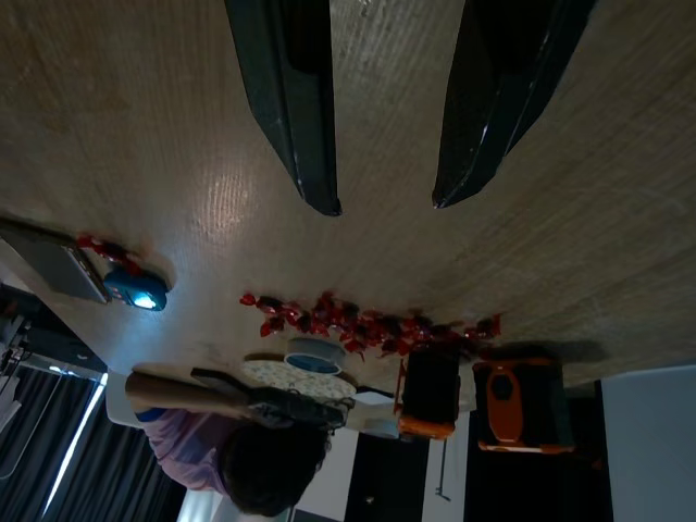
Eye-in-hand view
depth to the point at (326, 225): 12 inches
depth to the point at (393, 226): 12 inches
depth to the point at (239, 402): 38 inches
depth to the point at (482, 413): 18 inches
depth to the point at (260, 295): 18 inches
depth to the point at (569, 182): 9 inches
